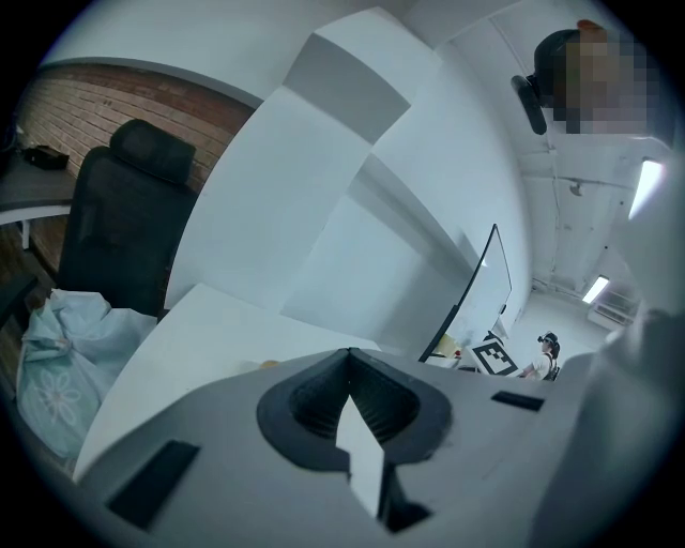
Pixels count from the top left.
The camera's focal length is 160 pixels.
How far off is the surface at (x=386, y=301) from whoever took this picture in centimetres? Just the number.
97.8
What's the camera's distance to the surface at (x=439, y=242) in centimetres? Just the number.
98.3
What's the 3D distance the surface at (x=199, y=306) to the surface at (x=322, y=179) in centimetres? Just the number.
52.6
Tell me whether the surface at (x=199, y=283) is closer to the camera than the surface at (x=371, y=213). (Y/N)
Y.
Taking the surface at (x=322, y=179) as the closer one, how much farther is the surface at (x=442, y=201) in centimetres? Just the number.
25.8
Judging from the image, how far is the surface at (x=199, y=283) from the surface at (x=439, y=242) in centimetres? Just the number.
125.6
